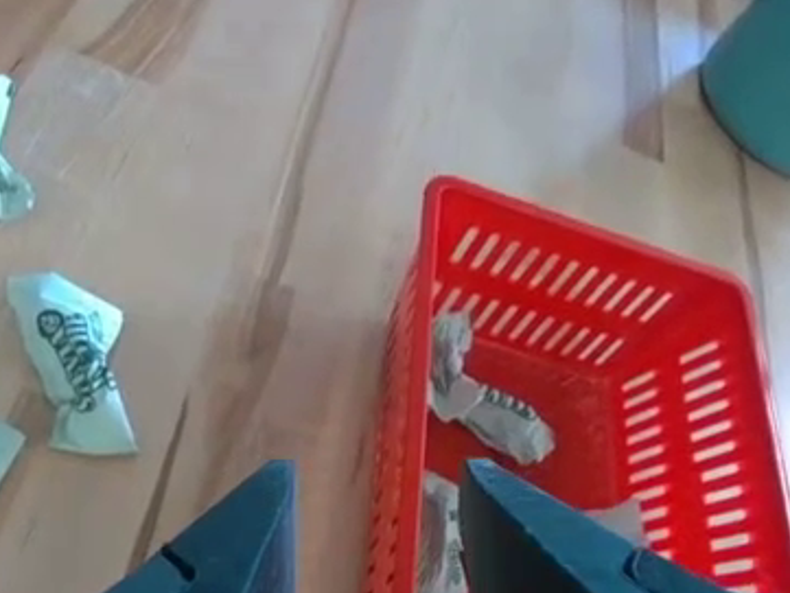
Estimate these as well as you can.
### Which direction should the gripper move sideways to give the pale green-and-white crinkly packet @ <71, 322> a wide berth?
right

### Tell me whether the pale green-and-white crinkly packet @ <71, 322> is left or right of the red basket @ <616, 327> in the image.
left

